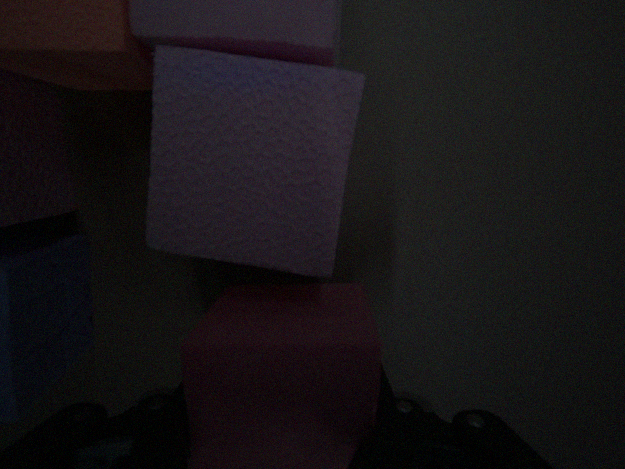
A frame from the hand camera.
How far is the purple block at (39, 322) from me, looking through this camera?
Somewhere near 15.0 cm.

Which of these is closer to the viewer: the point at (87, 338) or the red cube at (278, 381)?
The red cube at (278, 381), it seems.

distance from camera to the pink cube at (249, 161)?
I'd say 11.0 cm.

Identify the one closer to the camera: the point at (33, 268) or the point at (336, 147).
The nearer one is the point at (336, 147).

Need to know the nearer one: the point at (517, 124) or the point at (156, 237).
The point at (156, 237) is closest.

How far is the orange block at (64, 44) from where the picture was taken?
It's 10.9 cm away.

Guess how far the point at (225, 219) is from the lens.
I'd say 11.4 cm.

